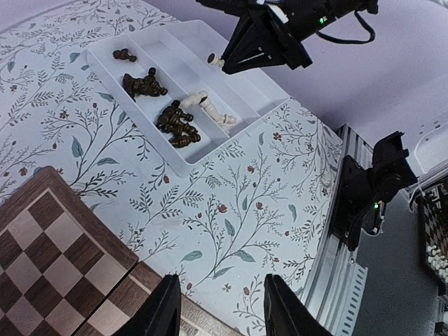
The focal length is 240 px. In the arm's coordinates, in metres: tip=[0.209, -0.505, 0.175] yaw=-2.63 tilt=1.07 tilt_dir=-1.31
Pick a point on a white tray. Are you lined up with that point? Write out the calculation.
White tray: pixel (178, 49)
Spot straight below the gripper: (160, 292)
Gap right in the image ≈ -0.027 m, after correcting for the viewing angle (in raw pixels, the point is right of the landing spot)
Gap up in the image ≈ 0.393 m
Image right, in the arm's axes = (cos(yaw), sin(yaw)) = (cos(-2.63), sin(-2.63)) = (-0.872, -0.490)
Image up, in the arm's axes = (-sin(yaw), cos(yaw)) = (0.490, -0.872)
Move = gap right * image right + gap up * image up = -0.027 * (-0.872, -0.490) + 0.393 * (0.490, -0.872) = (0.216, -0.329) m
Goal = tip + move = (0.209, -0.505) + (0.216, -0.329) = (0.425, -0.834) m
Length of the move = sqrt(0.216^2 + (-0.329)^2) = 0.394 m
Lined up (within 0.02 m)? 0.394 >= 0.02, so no
